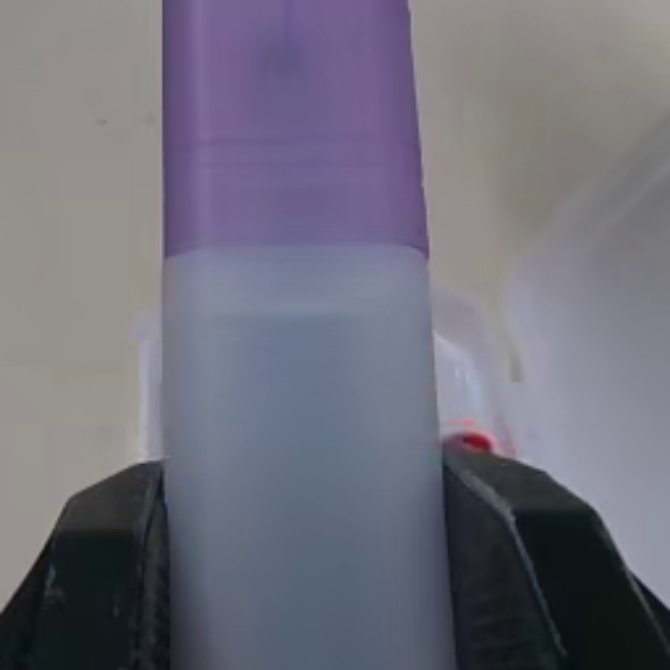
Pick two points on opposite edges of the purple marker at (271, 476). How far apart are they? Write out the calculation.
Physical span: about 2.4 cm
Edge pixels: (165, 478), (440, 475)
Span in pixels = sqrt((440 - 165)^2 + (478 - 475)^2) = 275 px
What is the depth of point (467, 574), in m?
0.08
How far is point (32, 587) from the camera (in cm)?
7.3
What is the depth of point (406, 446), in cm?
8.8
